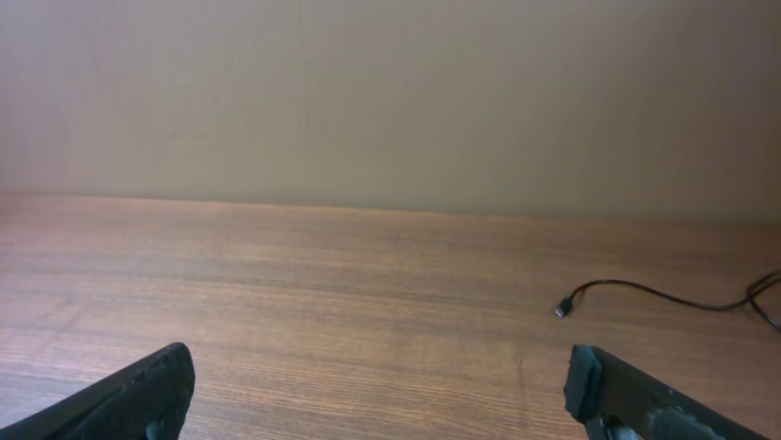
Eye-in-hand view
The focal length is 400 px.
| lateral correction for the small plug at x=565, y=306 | Right |
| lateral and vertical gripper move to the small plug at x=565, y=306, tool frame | 183 millimeters right, then 179 millimeters down |
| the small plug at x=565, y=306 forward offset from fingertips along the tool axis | 262 millimeters |
